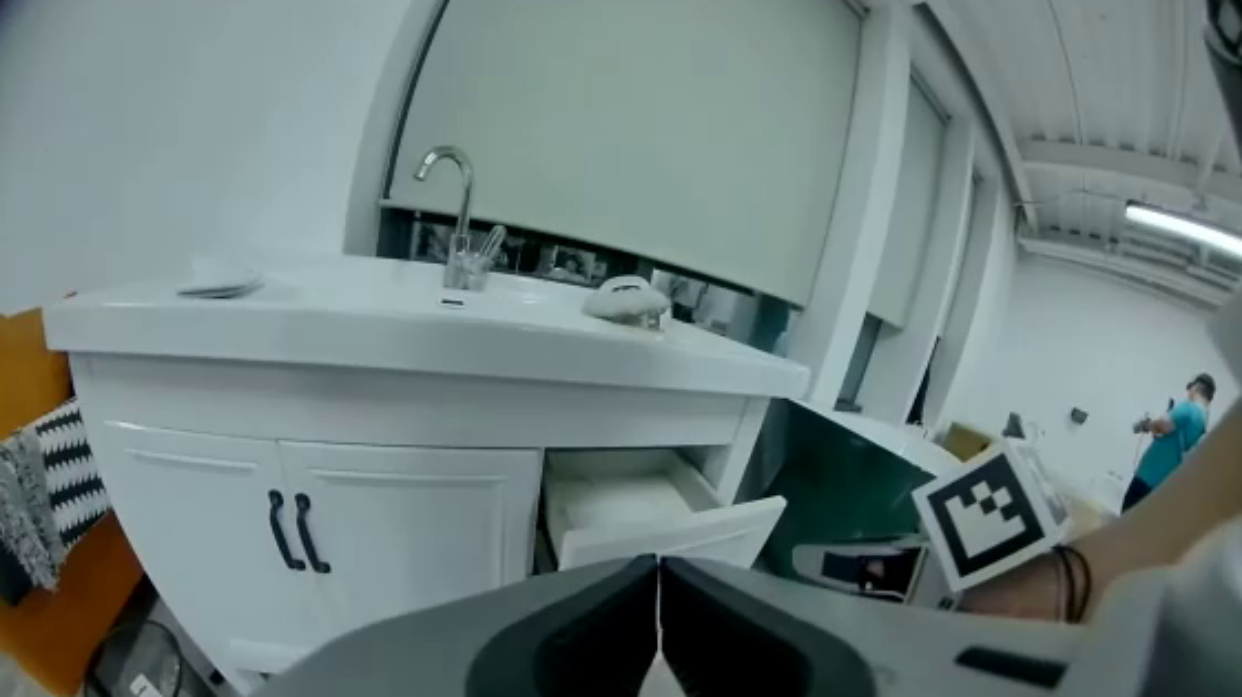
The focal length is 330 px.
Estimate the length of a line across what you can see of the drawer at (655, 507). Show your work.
Physical span ≈ 31.4 cm
Opposite edges: (545, 509), (784, 506)
Span in pixels = √((784 − 545)² + (509 − 506)²) = 239 px
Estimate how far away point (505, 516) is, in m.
0.391
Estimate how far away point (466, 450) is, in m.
0.339
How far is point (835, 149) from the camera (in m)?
1.180
